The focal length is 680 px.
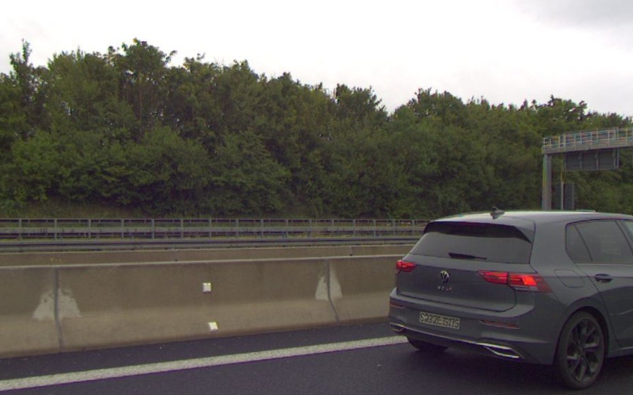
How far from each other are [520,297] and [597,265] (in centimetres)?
118

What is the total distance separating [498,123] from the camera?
250 ft

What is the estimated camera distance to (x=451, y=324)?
5.30 m

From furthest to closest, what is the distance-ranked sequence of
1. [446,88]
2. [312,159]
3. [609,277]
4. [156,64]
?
1. [446,88]
2. [312,159]
3. [156,64]
4. [609,277]

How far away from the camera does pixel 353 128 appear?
195 feet

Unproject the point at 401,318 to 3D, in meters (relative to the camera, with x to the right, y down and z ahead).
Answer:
(0.62, 0.88, 5.36)

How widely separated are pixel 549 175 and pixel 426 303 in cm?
7688

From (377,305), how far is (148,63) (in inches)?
1943

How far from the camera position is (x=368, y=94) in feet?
223

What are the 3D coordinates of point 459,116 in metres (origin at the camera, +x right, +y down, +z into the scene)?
(13.64, -7.66, 70.22)

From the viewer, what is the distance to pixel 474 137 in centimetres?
6727

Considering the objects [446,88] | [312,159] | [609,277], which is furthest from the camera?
[446,88]

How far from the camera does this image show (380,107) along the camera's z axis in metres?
64.5

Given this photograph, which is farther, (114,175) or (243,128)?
(243,128)

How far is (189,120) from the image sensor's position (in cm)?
5260

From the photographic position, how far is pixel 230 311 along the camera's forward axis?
7.66 meters

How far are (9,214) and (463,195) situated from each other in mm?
50333

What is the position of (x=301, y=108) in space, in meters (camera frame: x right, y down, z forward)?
(-1.43, -7.34, 59.12)

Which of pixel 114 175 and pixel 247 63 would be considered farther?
pixel 247 63

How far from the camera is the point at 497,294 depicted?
5.51 m

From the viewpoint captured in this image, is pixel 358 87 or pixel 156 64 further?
pixel 358 87

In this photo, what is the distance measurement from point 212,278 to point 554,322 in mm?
3530

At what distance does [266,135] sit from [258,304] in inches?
1938
